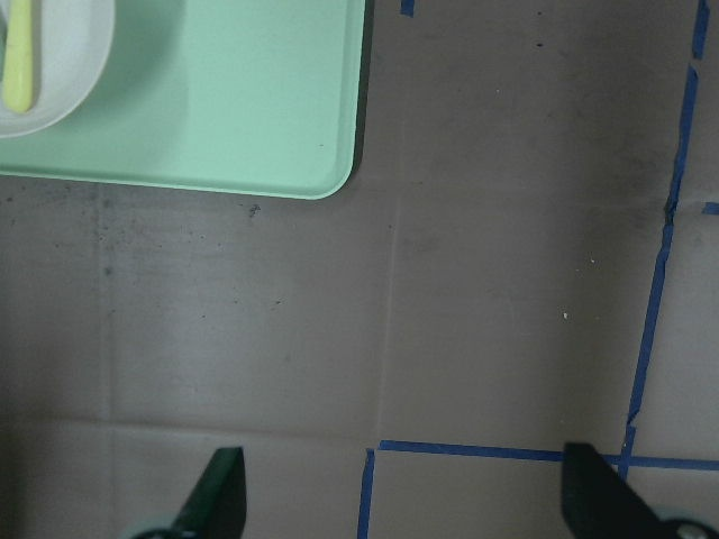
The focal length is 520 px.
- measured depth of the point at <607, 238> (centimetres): 44.5
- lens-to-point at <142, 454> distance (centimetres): 48.2
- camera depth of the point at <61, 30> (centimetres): 41.1
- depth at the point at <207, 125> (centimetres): 42.6
